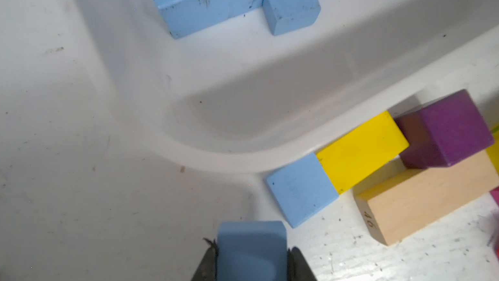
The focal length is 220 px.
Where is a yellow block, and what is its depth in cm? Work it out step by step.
Position in the image: (354, 156)
Endpoints: (327, 174), (398, 128)
Span in the image = √((398 − 327)² + (174 − 128)²) = 85 px
True span ≈ 4.8 cm
Depth = focal length × true span / span in the image = 220 × 4.8 / 85 = 12.4 cm
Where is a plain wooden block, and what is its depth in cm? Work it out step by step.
Position in the image: (421, 195)
Endpoints: (366, 223), (491, 162)
Span in the image = √((491 − 366)² + (223 − 162)²) = 139 px
True span ≈ 7.6 cm
Depth = focal length × true span / span in the image = 220 × 7.6 / 139 = 12.0 cm
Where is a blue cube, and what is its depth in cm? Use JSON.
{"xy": [251, 262], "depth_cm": 9.1}
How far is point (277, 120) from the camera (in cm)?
13.2
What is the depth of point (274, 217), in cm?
12.7
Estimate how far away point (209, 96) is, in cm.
13.3
